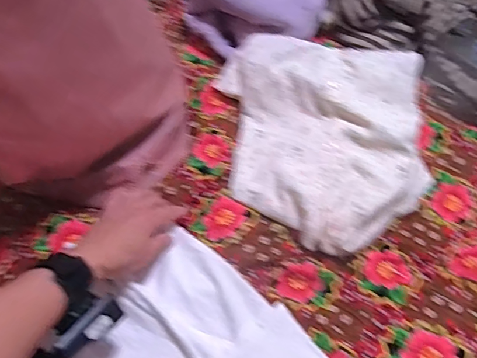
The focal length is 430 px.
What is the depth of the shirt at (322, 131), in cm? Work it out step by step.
Edges: (325, 46), (326, 254)
Actual span: about 29.3 cm
Span in pixels = sqrt((326 - 325)^2 + (254 - 46)^2) = 208 px
Distance from the camera = focal length * actual span / span in pixels = 430 * 29.3 / 208 = 60.6 cm
